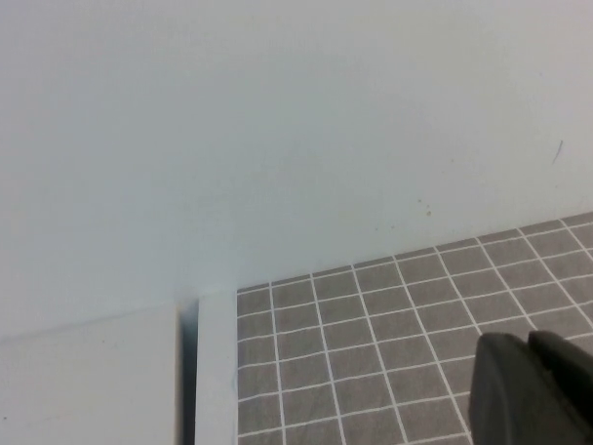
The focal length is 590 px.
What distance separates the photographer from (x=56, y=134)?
21.73 inches

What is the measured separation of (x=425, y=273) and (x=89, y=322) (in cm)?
39.4

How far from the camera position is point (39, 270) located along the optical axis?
0.641 meters

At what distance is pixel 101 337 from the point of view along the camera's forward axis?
0.668 meters

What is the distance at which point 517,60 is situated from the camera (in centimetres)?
57.8

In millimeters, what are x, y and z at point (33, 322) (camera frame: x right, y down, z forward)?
(-304, 116, 681)

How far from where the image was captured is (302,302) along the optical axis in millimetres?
657

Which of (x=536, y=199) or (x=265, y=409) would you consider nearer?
(x=265, y=409)

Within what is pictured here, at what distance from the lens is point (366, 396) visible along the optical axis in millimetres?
529

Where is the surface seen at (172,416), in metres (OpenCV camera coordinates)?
(-0.116, 0.181, 0.551)

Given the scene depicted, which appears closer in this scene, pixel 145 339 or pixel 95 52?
pixel 95 52

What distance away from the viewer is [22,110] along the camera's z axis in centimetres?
53.5

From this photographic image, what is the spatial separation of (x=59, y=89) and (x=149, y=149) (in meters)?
0.096

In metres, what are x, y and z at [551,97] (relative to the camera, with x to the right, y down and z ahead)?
(0.258, -0.127, 0.607)

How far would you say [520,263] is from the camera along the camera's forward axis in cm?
64.5

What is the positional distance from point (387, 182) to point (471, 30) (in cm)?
17.2

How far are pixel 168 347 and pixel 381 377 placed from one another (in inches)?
9.19

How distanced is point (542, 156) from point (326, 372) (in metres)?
0.333

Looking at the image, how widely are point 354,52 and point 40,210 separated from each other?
1.143 feet

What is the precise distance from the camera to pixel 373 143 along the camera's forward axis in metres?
0.608

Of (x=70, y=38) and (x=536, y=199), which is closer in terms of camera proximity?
(x=70, y=38)
